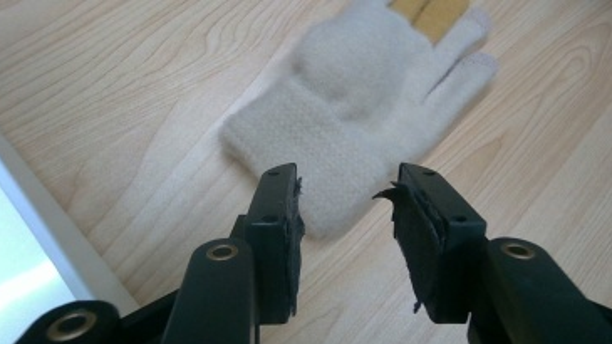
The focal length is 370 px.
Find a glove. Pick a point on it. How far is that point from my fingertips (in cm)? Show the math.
Where the fingertips would meet: at (356, 207), depth ≈ 11.2 cm
Glove: at (351, 116), depth ≈ 18.8 cm
Ahead = object depth - fingertip depth = 18.8 - 11.2 = 7.6 cm
Right of the fingertips ≈ 0.4 cm
Down from the fingertips ≈ -4.6 cm
Straight-line distance = sqrt(ahead^2 + right^2 + down^2) = sqrt(7.6^2 + 0.4^2 + (-4.6)^2) = 8.9 cm
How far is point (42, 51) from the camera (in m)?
0.186
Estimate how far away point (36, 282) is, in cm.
15.3
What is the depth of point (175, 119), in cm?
18.8
